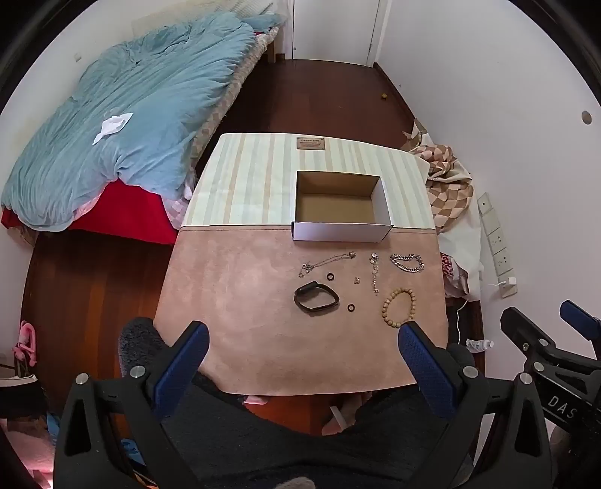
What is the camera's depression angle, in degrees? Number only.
64

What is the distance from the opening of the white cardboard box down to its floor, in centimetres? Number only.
6.7

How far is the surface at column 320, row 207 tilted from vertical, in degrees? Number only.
88

